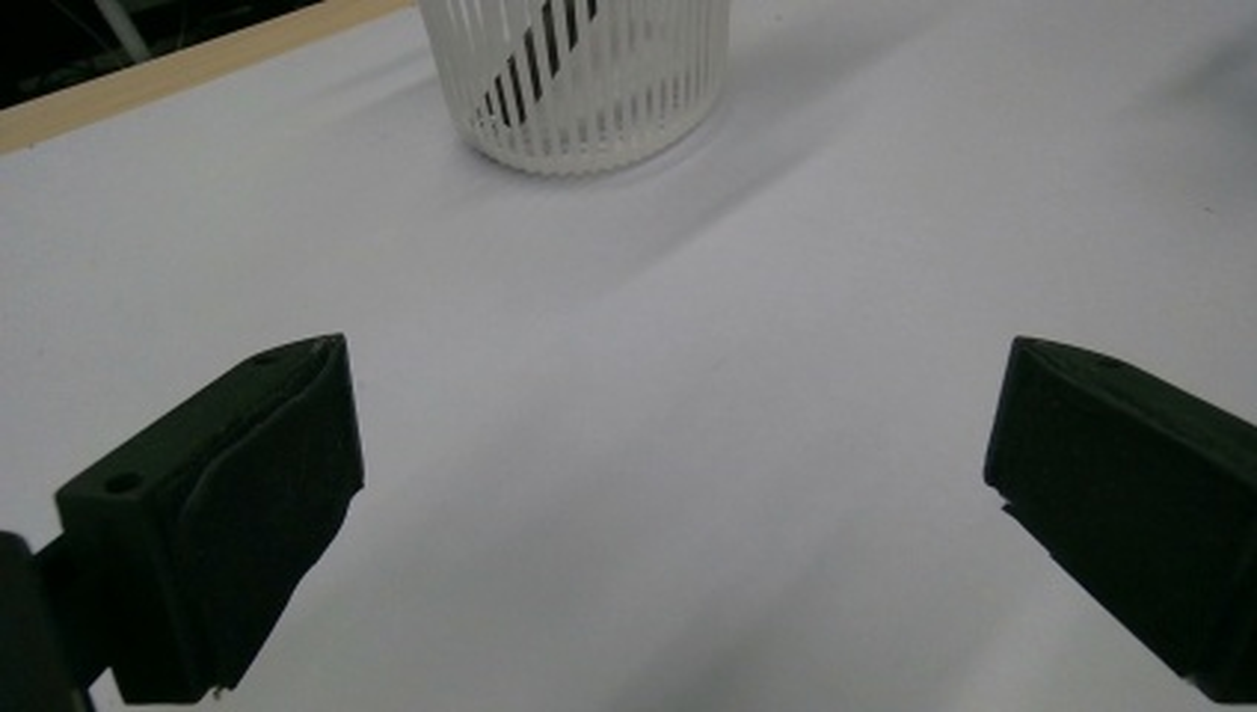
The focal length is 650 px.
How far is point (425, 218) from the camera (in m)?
0.250
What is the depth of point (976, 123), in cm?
28.2
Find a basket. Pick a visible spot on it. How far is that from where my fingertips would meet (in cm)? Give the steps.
Where the fingertips would meet: pixel (686, 367), depth ~ 11.2 cm
Basket: pixel (579, 81), depth ~ 22.7 cm
Ahead = object depth - fingertip depth = 22.7 - 11.2 = 11.5 cm
Right of the fingertips ~ -2.7 cm
Down from the fingertips ~ -9.9 cm
Straight-line distance = sqrt(ahead**2 + right**2 + down**2) = sqrt(11.5**2 + (-2.7)**2 + (-9.9)**2) = 15.4 cm
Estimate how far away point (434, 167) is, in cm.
27.0
